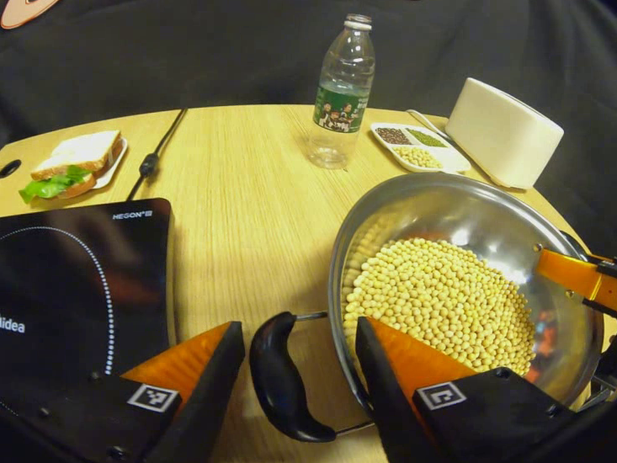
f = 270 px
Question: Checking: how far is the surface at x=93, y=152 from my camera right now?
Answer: about 0.23 metres

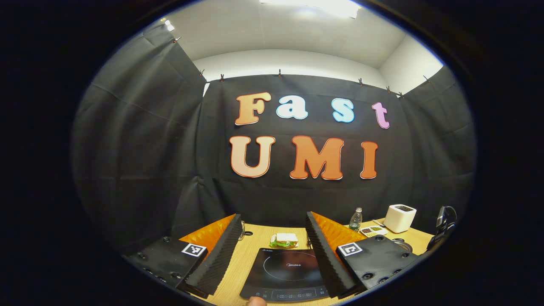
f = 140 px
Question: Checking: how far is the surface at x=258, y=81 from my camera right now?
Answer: about 1.02 metres

